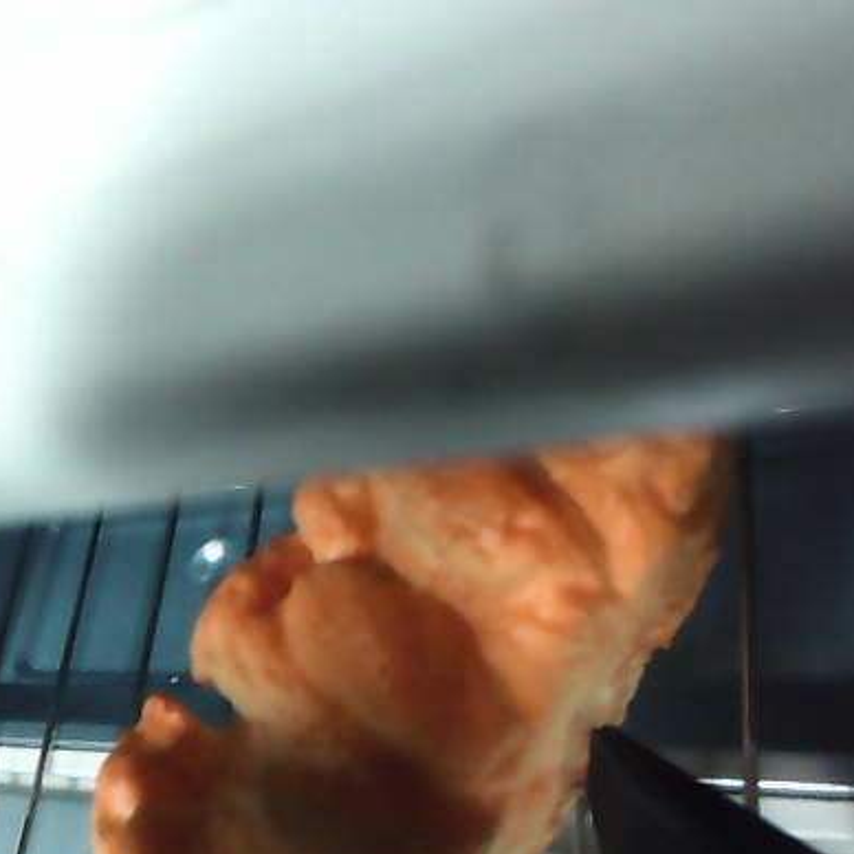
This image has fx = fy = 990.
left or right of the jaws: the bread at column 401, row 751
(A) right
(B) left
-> A
